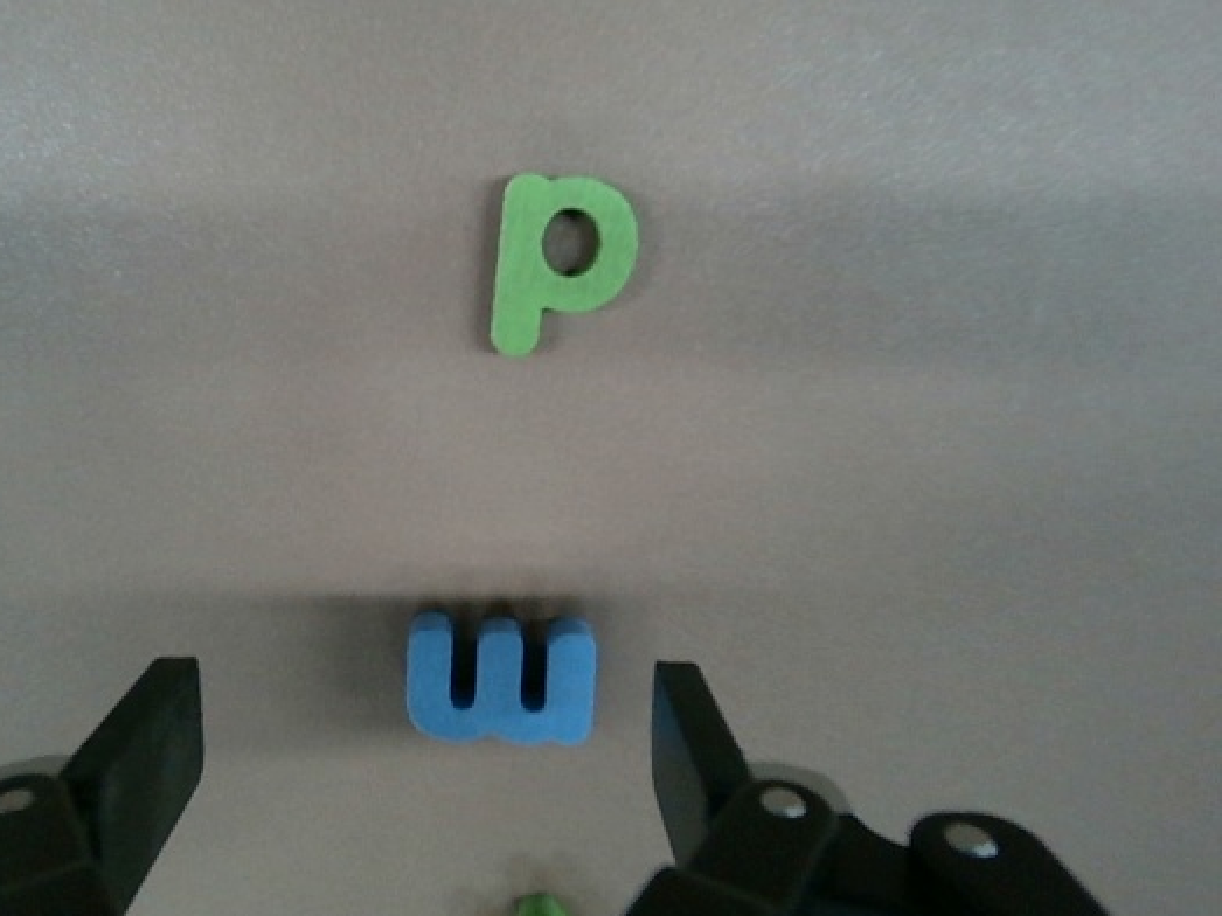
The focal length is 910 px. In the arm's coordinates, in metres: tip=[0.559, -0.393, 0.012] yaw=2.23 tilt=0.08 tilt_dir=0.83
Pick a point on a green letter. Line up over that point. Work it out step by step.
Green letter: pixel (529, 288)
Spot straight below the gripper: (426, 702)
Gap right in the image ≈ 0.020 m
Gap up in the image ≈ 0.078 m
Image right, in the arm's axes = (cos(yaw), sin(yaw)) = (cos(2.23), sin(2.23)) = (-0.612, 0.790)
Image up, in the arm's axes = (-sin(yaw), cos(yaw)) = (-0.790, -0.612)
Move = gap right × image right + gap up × image up = 0.020 × (-0.612, 0.790) + 0.078 × (-0.790, -0.612) = (-0.074, -0.032) m
Target = tip + move = (0.559, -0.393) + (-0.074, -0.032) = (0.485, -0.425) m
Distance to move = √((-0.074)² + (-0.032)²) = 0.081 m
Lined up to begin with (within 0.02 m)? 0.081 ≥ 0.02, so no
